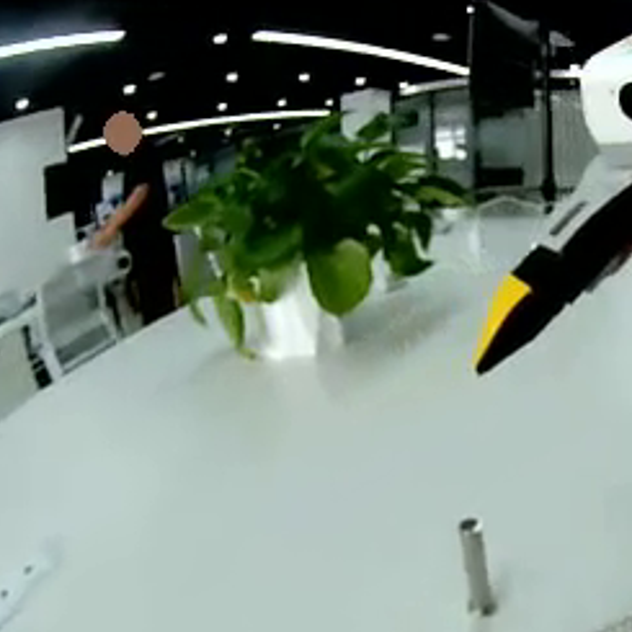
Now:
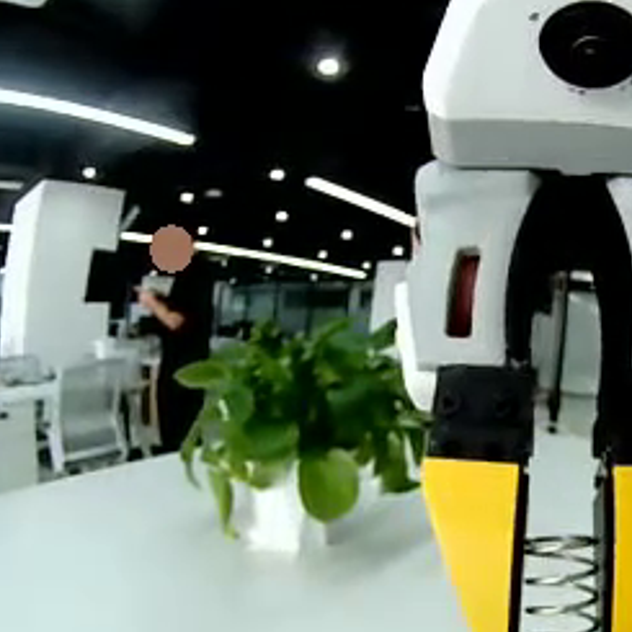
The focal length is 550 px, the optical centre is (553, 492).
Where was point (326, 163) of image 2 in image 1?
[270, 16]
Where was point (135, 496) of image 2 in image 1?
[142, 355]
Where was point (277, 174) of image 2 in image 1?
[219, 37]
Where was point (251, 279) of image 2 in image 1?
[211, 147]
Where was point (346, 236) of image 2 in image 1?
[304, 79]
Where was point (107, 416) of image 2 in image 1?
[94, 315]
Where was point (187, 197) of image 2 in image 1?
[129, 89]
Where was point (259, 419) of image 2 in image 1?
[259, 231]
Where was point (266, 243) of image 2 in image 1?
[221, 108]
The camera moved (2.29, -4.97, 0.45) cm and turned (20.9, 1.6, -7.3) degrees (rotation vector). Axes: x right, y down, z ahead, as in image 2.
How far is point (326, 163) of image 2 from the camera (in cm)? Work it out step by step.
Same point in image 1: (270, 16)
Lens distortion: too large to triangulate
Depth ≈ 405.4 cm
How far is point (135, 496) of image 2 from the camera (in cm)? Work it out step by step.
Same point in image 1: (142, 355)
Lens distortion: too large to triangulate
Depth ≈ 72.7 cm
